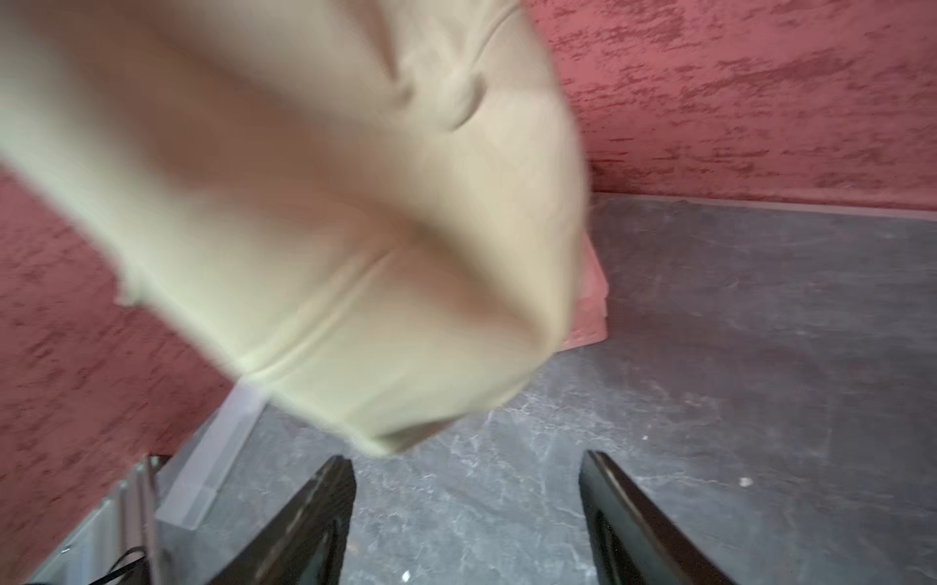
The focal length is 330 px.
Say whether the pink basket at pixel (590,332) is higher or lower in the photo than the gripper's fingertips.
In the photo, the pink basket at pixel (590,332) appears higher than the gripper's fingertips.
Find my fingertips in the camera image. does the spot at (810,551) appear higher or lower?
In the camera image, the spot at (810,551) appears lower than the fingertips.
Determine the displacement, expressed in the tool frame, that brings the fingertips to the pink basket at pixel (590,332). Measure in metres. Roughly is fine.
Go 0.13 metres right, 0.10 metres down and 0.22 metres forward.
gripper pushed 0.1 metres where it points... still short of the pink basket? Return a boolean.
true
